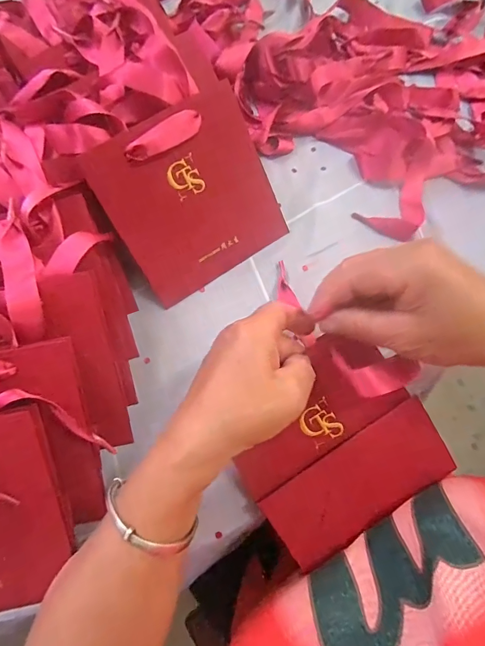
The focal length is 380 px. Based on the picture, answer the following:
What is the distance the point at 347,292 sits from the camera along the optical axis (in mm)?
243

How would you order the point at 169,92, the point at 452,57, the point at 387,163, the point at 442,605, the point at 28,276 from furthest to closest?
the point at 452,57 → the point at 387,163 → the point at 169,92 → the point at 28,276 → the point at 442,605

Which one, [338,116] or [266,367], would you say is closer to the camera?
[266,367]

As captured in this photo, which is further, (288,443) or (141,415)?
(141,415)

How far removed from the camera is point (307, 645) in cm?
22.1

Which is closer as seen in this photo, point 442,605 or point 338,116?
point 442,605

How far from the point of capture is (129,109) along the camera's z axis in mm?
302

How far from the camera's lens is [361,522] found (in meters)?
0.279

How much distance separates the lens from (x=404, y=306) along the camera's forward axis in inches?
8.88

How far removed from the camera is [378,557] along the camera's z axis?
0.825ft

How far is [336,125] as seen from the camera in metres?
0.399

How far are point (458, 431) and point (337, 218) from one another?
1083 mm

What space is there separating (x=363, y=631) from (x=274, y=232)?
29.6 centimetres

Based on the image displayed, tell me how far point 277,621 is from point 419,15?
0.654m

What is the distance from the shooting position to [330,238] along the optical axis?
1.198 ft

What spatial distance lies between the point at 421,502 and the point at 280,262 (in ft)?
0.707

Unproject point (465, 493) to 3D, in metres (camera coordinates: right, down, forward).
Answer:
(0.145, 0.111, 0.253)

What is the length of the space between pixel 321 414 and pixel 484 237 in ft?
0.775

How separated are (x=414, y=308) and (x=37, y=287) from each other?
9.70 inches

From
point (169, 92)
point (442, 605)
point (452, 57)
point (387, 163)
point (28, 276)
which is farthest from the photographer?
point (452, 57)

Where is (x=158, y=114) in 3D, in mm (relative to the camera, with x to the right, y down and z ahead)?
(-66, -162, 291)

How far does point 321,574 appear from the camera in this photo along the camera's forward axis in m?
0.258

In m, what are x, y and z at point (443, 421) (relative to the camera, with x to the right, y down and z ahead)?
(0.627, 0.307, 1.208)
